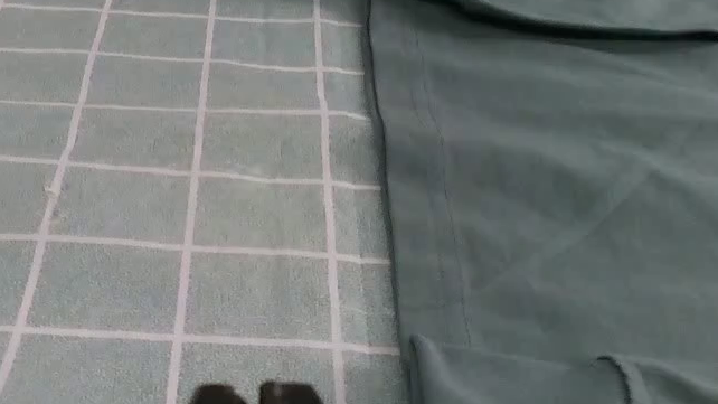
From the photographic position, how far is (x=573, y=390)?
11.47 inches

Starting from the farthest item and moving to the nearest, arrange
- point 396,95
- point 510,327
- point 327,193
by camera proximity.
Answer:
point 396,95, point 327,193, point 510,327

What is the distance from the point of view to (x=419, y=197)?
1.182 ft

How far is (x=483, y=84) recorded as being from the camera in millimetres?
425

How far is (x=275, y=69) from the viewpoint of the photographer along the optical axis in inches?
16.37

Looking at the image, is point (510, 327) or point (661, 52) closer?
point (510, 327)

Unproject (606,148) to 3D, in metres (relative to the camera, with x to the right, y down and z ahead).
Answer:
(0.093, -0.020, 0.399)

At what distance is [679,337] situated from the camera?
323 millimetres

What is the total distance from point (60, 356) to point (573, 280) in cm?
16.4

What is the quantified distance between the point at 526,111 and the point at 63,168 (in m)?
0.183

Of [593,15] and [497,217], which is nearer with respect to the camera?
[497,217]

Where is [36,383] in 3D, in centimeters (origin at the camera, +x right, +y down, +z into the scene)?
(-8.9, 5.0, 27.2)

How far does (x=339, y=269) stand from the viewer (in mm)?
326

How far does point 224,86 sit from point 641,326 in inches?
7.10

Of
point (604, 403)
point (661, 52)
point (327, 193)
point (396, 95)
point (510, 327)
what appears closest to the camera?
point (604, 403)

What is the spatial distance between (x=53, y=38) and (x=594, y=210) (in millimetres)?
228

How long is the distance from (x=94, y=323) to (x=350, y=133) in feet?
0.443

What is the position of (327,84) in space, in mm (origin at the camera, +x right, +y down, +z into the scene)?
(-13, -48, 411)

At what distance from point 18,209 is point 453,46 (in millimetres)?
207

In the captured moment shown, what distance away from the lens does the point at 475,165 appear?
0.379 m

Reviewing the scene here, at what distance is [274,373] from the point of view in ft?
0.945

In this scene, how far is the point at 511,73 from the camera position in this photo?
43.4 cm

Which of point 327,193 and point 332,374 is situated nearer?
point 332,374
